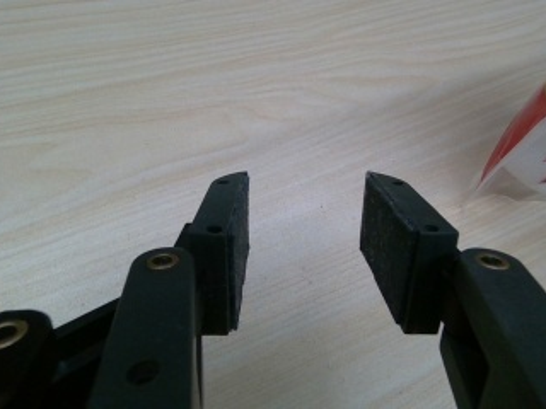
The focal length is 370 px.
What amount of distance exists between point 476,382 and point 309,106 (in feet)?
0.529

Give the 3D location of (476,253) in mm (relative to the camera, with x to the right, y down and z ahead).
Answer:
(42, 10, 74)

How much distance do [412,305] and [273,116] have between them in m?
0.134

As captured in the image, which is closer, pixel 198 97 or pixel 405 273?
pixel 405 273

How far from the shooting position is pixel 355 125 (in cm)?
19.6

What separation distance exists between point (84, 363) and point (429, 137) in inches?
7.41

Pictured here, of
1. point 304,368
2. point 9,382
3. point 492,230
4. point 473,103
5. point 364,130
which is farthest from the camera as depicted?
point 473,103

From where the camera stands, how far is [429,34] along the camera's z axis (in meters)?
0.247

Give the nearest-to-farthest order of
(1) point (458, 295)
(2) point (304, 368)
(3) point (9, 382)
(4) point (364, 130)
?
(3) point (9, 382) < (1) point (458, 295) < (2) point (304, 368) < (4) point (364, 130)

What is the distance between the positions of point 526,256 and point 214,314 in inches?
5.93

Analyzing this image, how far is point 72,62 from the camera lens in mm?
200

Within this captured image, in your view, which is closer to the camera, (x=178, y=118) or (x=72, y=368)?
(x=72, y=368)

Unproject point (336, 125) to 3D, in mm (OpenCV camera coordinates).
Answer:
(34, -42, 195)

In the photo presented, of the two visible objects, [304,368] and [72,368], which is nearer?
[72,368]

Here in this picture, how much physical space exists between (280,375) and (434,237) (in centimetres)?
8.1

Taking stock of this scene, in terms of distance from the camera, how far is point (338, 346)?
13.6 cm

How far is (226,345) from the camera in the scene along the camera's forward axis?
13.3cm

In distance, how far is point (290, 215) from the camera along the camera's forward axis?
16.4cm

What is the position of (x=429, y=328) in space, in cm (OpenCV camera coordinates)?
(3.6, 2.8, 8.4)

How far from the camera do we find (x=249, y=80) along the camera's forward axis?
0.206m

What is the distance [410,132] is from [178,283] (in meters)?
0.168

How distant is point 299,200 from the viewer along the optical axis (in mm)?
169

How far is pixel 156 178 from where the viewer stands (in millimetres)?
168
